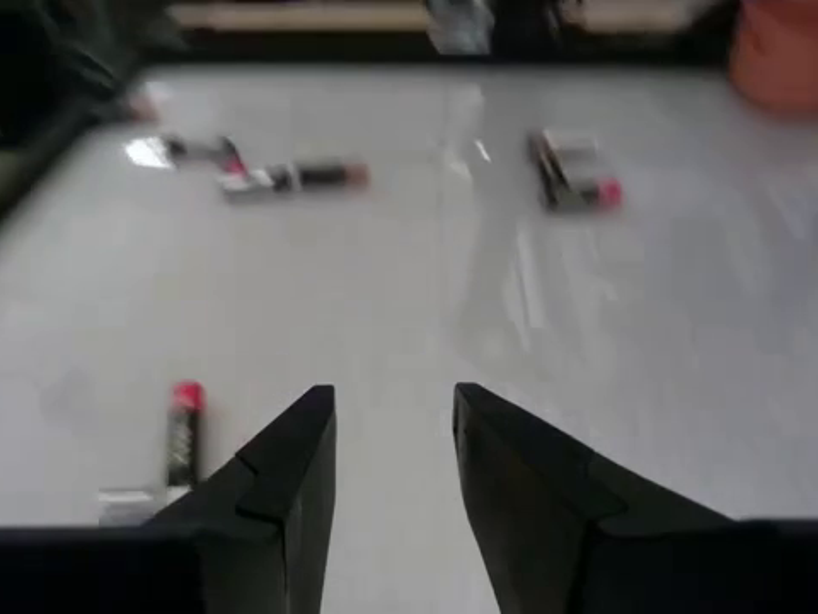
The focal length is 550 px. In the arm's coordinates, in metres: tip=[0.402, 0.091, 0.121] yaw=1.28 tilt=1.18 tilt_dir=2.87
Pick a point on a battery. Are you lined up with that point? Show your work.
Battery: pixel (183, 447)
Where the gripper would land if it went straight down: below the image
Offset right in the image ≈ -0.085 m
Offset up in the image ≈ 0.064 m
Image right, in the arm's axes = (cos(yaw), sin(yaw)) = (cos(1.28), sin(1.28)) = (0.287, 0.958)
Image up, in the arm's axes = (-sin(yaw), cos(yaw)) = (-0.958, 0.287)
Move = offset right × image right + offset up × image up = -0.085 × (0.287, 0.958) + 0.064 × (-0.958, 0.287) = (-0.086, -0.063) m
Target = tip + move = (0.402, 0.091) + (-0.086, -0.063) = (0.316, 0.028) m
Distance to move = √((-0.086)² + (-0.063)²) = 0.107 m
Lined up (within 0.02 m)? 0.107 ≥ 0.02, so no
